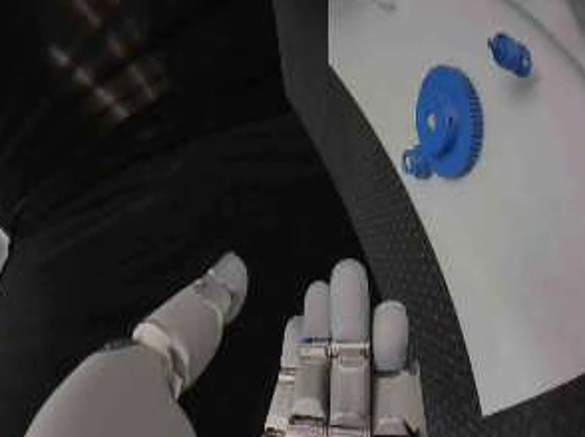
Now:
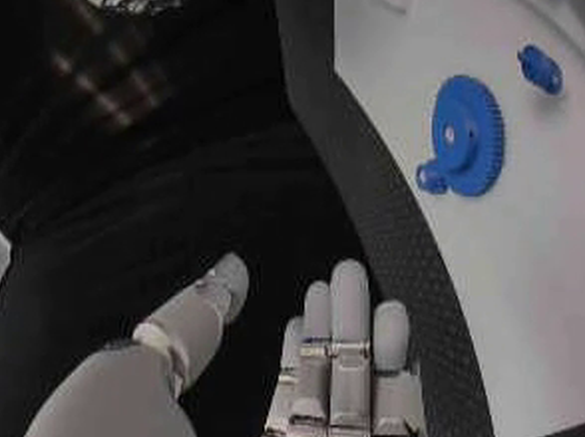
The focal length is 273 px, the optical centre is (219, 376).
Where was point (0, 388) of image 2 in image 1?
[0, 381]
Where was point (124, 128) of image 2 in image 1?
[121, 120]
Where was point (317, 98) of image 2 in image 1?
[311, 90]
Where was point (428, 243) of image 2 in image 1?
[416, 226]
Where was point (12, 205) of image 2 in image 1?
[10, 199]
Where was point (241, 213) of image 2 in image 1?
[238, 205]
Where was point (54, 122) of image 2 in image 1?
[52, 115]
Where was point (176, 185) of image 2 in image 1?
[173, 178]
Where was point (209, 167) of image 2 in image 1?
[207, 160]
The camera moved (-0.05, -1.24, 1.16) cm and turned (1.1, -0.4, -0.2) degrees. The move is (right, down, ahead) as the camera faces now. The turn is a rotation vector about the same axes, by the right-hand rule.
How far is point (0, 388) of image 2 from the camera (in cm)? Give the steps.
Match in image 1: (0, 381)
Lens distortion: too large to triangulate
Depth by eye ≈ 115.4 cm
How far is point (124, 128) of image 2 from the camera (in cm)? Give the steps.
Match in image 1: (121, 120)
Lens distortion: too large to triangulate
Depth by eye ≈ 101.4 cm
